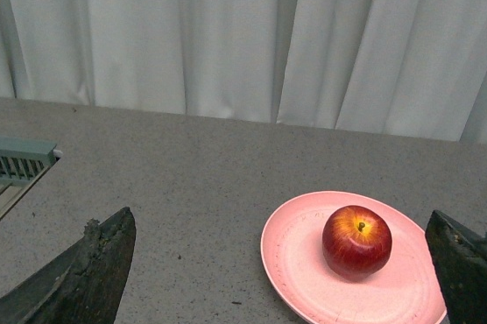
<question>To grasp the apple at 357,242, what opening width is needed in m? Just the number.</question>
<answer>0.080</answer>
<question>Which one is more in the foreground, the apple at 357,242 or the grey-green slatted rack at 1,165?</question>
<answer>apple</answer>
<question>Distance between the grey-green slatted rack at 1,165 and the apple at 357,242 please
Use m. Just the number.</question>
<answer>0.647</answer>
